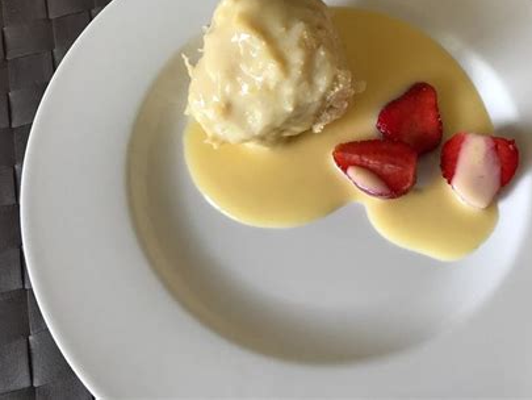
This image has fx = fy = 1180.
Tell me if pixel (499, 188) is nearer to the camera than 70 cm.
1. No 2. Yes
2
Where along the depth axis is pixel (531, 162), counting from the camera?
1. 101.6 cm 2. 51.2 cm
2
distance from camera to the red strawberry at (378, 166)?
1. 24.0 cm 2. 51.3 cm 3. 35.1 cm 4. 16.4 cm
2
What's the depth to pixel (231, 55)?
1. 49.5 cm 2. 91.2 cm
1
Need depth of pixel (417, 315) from the camera.
1. 25.7 cm 2. 13.4 cm 3. 7.0 cm 4. 49.1 cm
4
